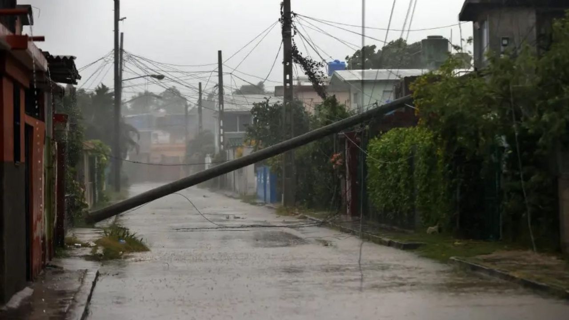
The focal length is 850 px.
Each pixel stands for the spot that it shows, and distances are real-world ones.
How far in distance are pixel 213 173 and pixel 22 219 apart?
1334cm

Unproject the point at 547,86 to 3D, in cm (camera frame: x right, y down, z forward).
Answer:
(535, -150, 1725)

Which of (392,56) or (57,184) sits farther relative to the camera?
(392,56)

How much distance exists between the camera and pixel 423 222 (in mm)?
23250

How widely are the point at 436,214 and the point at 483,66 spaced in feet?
25.5

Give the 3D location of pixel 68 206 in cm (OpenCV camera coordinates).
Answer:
(-634, 136, 2492)

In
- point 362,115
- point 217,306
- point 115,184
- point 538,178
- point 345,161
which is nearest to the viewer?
point 217,306

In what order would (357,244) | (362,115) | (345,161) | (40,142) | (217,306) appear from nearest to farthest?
1. (217,306)
2. (40,142)
3. (357,244)
4. (362,115)
5. (345,161)

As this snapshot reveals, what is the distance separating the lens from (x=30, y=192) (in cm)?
1335

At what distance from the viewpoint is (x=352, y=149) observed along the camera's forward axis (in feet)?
108

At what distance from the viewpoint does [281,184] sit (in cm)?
4659

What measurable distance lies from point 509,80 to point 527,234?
130 inches

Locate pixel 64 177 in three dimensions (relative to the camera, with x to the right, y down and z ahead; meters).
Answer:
(-4.91, 0.38, 18.94)

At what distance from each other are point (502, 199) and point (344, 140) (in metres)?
14.8

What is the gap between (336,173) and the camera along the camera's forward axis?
35.5m

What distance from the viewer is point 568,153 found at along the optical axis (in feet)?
53.7

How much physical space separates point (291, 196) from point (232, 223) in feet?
24.0

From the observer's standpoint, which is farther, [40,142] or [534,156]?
[534,156]

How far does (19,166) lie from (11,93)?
120 cm

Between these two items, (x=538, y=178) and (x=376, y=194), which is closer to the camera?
(x=538, y=178)

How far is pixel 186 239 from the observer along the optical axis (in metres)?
23.9

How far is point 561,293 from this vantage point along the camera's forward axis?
1157cm

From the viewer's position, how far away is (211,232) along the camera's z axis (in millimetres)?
26891
